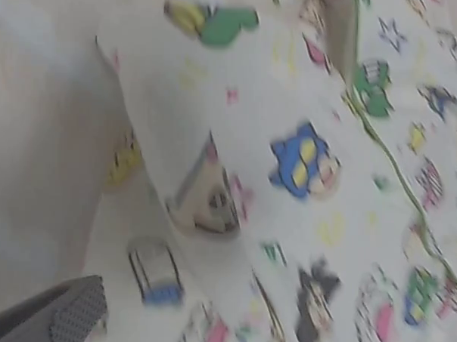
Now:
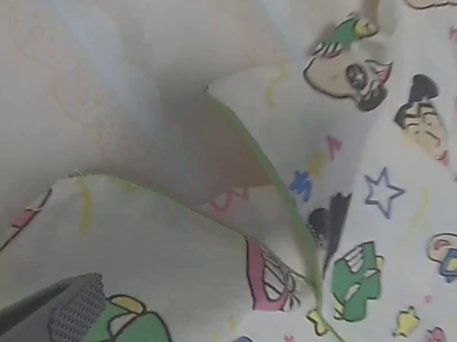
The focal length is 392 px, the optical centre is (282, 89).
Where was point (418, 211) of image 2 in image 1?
[428, 90]
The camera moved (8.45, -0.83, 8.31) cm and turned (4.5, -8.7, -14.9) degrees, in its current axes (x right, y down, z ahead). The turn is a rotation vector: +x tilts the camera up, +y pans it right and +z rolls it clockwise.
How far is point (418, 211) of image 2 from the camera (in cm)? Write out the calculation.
In image 1: (428, 90)
Lens distortion: too large to triangulate
Depth by eye ≈ 21.5 cm
